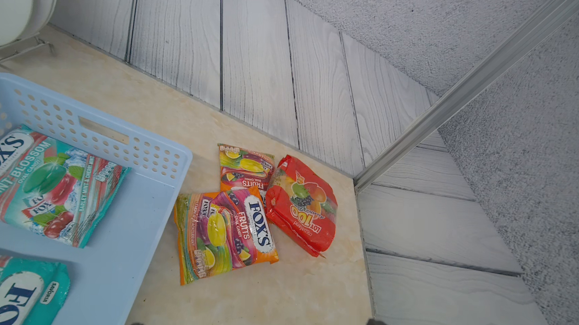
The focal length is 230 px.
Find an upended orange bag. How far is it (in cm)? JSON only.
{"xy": [301, 202], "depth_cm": 41.5}
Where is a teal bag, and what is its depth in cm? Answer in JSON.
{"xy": [2, 295], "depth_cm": 22.4}
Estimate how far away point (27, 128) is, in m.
0.317
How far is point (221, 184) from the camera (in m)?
0.418
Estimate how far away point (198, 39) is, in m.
0.464
